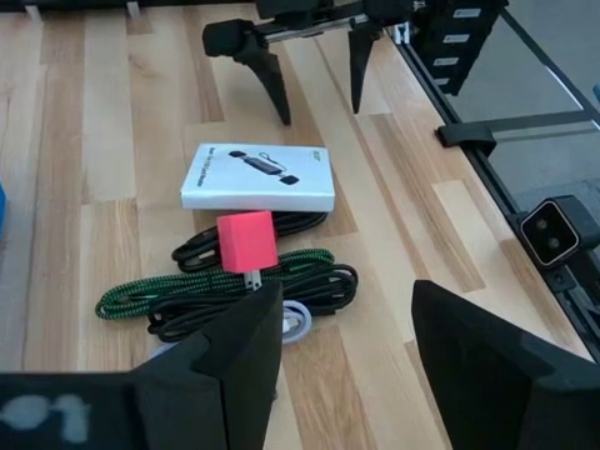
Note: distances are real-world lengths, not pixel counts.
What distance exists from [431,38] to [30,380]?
0.727 m

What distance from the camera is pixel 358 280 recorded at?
0.986ft

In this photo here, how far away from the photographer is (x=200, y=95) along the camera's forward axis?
428 mm

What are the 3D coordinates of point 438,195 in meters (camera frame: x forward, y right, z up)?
(0.380, 0.131, 0.028)

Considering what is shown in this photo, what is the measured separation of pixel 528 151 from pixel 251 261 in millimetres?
1819

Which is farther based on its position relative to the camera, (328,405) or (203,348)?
(328,405)

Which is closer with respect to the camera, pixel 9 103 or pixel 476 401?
pixel 476 401

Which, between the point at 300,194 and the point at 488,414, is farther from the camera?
the point at 300,194

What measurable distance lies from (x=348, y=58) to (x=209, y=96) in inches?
6.99

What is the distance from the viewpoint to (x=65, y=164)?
1.186 ft

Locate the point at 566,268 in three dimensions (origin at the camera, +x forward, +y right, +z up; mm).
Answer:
(328, 223, -36)

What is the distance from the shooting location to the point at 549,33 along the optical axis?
2.324 m

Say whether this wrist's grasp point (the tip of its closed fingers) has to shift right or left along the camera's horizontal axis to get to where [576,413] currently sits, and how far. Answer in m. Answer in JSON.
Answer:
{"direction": "right", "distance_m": 0.020}

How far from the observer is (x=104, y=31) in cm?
47.2

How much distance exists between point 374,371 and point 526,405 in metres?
0.238

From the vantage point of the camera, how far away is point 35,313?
28.7 centimetres

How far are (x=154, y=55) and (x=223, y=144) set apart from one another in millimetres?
168

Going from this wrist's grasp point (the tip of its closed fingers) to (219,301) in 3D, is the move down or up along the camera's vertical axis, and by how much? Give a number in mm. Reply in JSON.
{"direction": "down", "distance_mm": 34}

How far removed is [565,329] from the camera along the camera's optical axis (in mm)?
313

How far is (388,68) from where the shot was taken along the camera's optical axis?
1.594 ft

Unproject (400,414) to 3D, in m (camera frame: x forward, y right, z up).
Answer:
(0.268, 0.068, -0.128)

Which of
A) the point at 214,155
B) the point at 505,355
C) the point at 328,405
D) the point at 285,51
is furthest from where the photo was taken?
the point at 285,51

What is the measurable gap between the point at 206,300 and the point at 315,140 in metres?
0.199

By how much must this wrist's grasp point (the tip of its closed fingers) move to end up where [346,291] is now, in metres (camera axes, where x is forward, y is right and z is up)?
(0.185, 0.020, -0.028)

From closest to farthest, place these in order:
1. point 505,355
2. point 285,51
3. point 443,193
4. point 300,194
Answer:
point 505,355
point 300,194
point 443,193
point 285,51

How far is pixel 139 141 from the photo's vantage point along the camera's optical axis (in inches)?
15.12

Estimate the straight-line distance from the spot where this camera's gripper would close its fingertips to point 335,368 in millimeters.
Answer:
192
